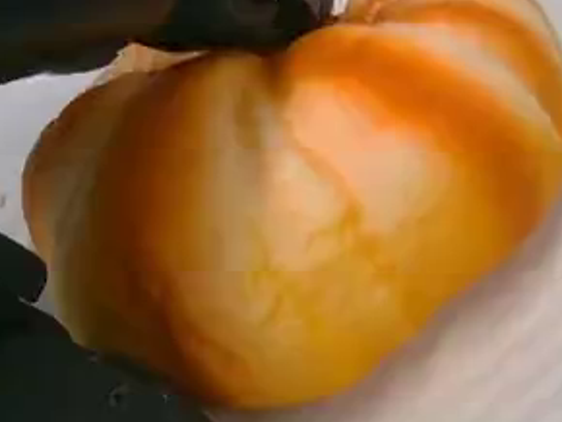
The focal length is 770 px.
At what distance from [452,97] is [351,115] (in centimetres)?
1.7

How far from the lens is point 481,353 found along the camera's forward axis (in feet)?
0.46

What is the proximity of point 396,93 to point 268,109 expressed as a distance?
21 millimetres

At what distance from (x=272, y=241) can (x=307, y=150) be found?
16 mm

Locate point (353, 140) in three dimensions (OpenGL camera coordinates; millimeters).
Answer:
(11, 11, -123)

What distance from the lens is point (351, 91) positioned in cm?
12.5

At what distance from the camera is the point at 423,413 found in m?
0.14

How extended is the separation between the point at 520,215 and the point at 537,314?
0.068 feet

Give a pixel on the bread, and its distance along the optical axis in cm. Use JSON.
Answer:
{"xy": [305, 211], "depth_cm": 11.8}

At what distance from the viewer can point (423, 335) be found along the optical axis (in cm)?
14.6

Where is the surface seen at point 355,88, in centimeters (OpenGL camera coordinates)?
(1.2, 2.0, -12.6)

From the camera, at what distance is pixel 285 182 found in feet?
0.39

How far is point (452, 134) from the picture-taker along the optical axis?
12.5 cm

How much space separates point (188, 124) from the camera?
0.12 meters

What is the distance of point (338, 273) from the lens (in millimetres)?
119
